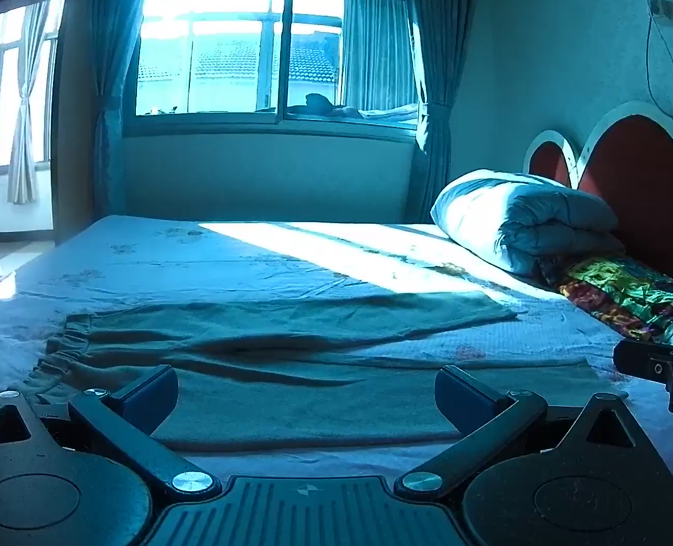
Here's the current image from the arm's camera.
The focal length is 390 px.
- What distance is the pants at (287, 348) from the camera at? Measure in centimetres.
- 58.7 centimetres.
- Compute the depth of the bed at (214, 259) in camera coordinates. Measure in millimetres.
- 1019 millimetres.
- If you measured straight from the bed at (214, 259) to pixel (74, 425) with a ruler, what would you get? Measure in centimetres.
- 98.4 centimetres.
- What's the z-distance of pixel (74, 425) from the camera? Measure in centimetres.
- 7.4 centimetres.
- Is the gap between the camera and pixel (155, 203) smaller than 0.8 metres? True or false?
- False.
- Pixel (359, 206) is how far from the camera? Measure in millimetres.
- 2082 millimetres.
